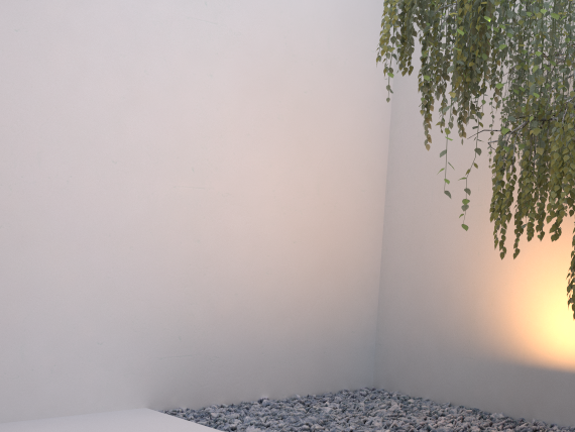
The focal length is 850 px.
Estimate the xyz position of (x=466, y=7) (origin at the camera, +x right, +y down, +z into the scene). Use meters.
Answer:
(0.58, -0.70, 2.81)

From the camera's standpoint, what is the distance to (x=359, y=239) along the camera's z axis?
533cm

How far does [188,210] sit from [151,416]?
105cm

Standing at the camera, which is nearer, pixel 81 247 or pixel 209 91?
pixel 81 247

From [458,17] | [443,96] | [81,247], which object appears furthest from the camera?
[81,247]

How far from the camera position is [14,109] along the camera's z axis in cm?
421

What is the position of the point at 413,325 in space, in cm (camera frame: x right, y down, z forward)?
(77, 67, 513)

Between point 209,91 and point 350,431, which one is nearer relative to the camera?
point 350,431

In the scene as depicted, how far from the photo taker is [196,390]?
472 centimetres

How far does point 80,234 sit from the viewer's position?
438 centimetres

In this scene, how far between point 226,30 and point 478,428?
2511 millimetres

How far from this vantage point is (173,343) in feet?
15.2

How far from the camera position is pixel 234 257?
4.84 m

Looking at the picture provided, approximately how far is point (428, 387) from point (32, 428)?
6.89 ft

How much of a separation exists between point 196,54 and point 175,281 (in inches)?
46.6

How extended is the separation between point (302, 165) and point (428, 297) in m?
1.09

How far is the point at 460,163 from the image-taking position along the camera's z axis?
492 cm

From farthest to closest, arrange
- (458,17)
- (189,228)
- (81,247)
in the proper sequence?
(189,228), (81,247), (458,17)

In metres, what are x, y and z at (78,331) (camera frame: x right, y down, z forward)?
(-0.94, 0.55, 4.37)

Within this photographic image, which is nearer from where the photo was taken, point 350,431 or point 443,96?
point 443,96

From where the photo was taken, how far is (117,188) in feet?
14.7

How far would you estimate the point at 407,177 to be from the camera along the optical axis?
5.29 meters

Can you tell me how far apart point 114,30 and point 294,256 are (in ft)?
5.08
